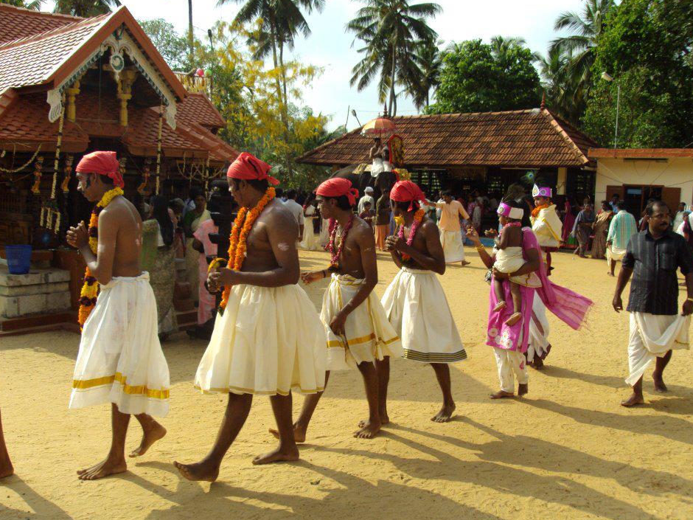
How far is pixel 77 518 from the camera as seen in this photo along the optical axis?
341 cm

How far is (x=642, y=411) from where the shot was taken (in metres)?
5.44

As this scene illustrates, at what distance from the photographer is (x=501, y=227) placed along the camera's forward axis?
19.5 feet

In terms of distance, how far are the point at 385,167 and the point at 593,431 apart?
14.3 meters

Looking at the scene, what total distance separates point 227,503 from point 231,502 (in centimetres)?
2

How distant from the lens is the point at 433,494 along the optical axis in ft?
12.5

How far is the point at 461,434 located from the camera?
15.9 feet

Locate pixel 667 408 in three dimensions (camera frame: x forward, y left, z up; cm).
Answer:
(550, -275, -127)

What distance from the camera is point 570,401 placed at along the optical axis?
570 centimetres

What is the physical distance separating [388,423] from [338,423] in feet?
1.32

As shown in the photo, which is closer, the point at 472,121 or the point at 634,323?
the point at 634,323

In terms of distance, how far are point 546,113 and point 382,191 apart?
818 cm

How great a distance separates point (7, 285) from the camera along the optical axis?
26.5 ft

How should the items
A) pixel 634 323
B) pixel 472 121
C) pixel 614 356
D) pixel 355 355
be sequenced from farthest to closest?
pixel 472 121
pixel 614 356
pixel 634 323
pixel 355 355

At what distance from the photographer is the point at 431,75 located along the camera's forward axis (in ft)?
140

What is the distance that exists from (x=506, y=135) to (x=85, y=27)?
16039 mm

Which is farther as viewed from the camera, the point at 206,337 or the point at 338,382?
the point at 206,337

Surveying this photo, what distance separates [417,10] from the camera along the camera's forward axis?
4029 cm

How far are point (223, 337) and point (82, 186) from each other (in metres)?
1.35

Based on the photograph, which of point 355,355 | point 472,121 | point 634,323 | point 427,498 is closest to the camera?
point 427,498

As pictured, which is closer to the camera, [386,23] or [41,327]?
[41,327]

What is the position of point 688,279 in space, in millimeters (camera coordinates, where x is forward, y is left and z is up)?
(5693, -3039, -170)

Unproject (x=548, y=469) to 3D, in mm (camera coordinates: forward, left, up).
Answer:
(4220, -1330, -1376)
